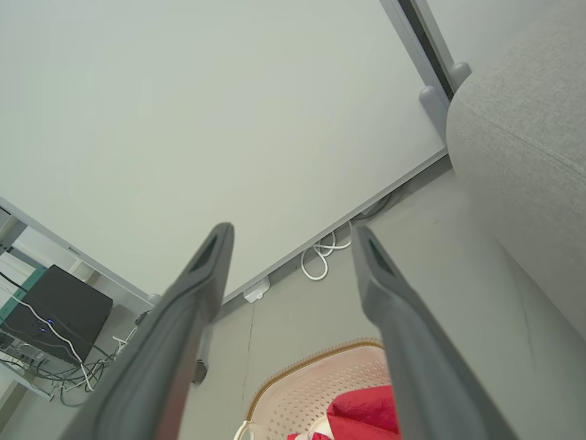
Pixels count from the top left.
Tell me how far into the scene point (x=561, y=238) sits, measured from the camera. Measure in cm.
It's about 23.5 centimetres away.

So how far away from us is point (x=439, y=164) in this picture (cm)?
About 83.7 centimetres.

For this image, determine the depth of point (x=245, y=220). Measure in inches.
The camera is 32.1 inches from point (x=245, y=220).

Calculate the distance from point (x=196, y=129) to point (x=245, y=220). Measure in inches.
10.5 inches or so.

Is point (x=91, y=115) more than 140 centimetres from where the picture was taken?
no

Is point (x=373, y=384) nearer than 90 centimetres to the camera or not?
yes

